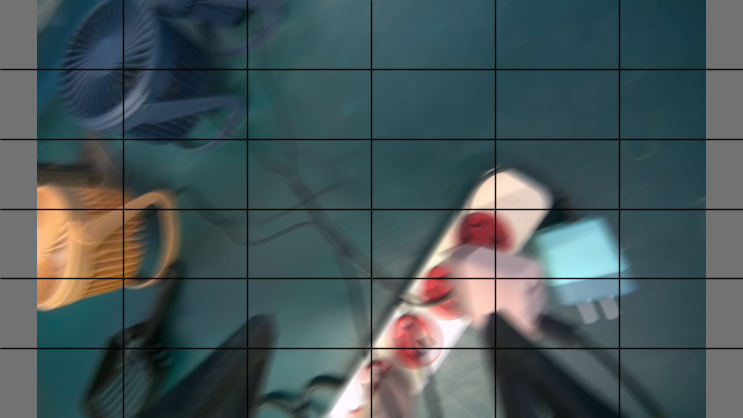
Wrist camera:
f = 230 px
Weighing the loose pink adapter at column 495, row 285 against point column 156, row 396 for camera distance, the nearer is the loose pink adapter at column 495, row 285.
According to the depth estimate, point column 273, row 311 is 26.6 centimeters from the camera.
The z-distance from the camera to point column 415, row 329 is 17.9 centimeters.
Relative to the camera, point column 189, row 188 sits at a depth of 32.1 centimeters.
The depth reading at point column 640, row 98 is 16.9 centimeters.
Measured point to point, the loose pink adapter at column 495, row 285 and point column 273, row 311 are 23.7 centimeters apart.
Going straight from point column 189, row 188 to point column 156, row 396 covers 26.7 centimeters.
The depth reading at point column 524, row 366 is 7.1 centimeters.
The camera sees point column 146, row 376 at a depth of 30.6 centimeters.
